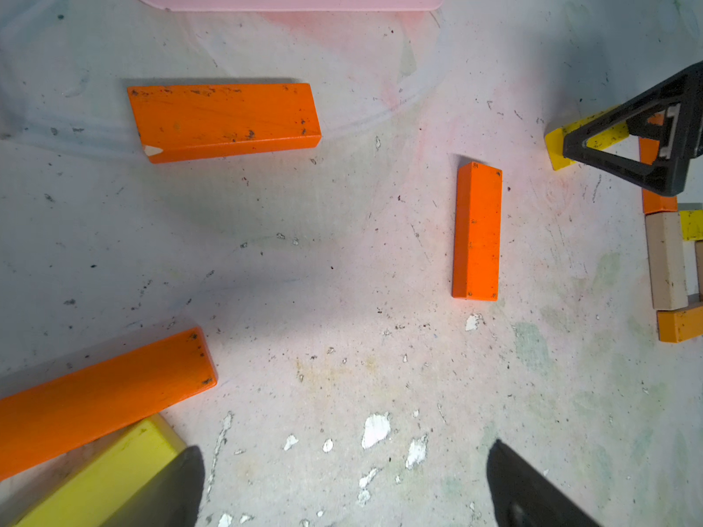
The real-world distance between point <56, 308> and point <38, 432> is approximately 1.9 inches.
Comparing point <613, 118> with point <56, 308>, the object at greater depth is point <613, 118>.
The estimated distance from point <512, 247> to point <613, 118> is 4.0 inches.
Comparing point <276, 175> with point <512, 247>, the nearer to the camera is point <276, 175>.
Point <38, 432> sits 4.5 inches from the camera.
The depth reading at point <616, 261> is 11.2 inches.
